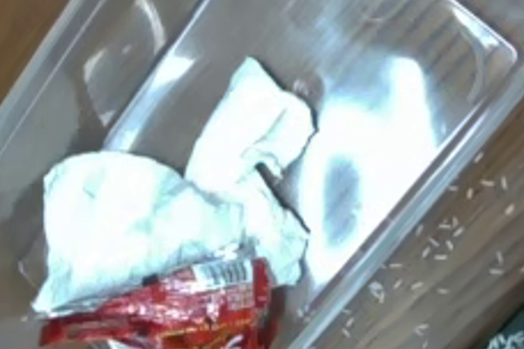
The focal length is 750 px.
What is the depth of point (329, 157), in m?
0.41
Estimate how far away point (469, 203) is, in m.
0.39
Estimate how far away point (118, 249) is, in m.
0.43
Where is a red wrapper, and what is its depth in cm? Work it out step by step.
Position in the image: (191, 315)
Opposite edges: (79, 309), (267, 309)
Apparent span = 267 - 79 = 188 px
Real span ≈ 10.7 cm
Depth = focal length · real span / apparent span = 750 · 10.7 / 188 = 42.7 cm
